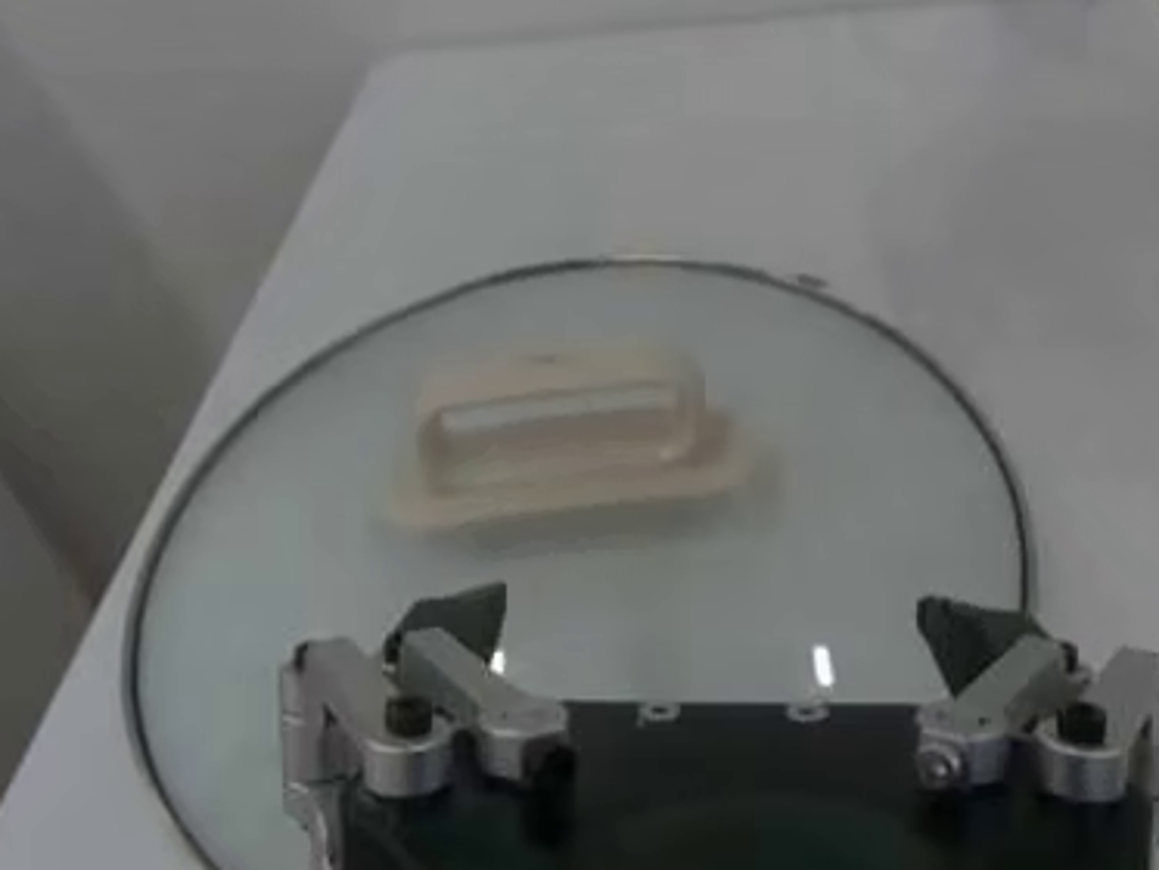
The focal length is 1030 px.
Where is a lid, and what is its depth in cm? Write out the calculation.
Pixel: (650, 442)
Endpoints: (128, 707), (960, 393)
Size in pixels = sqrt((960 - 128)**2 + (707 - 393)**2) = 889 px
Physical size ~ 28.9 cm
Distance from the camera = focal length * physical size / size in pixels = 1030 * 28.9 / 889 = 33.5 cm
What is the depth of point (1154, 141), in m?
0.503
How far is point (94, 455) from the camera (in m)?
0.856
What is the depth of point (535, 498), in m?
0.305
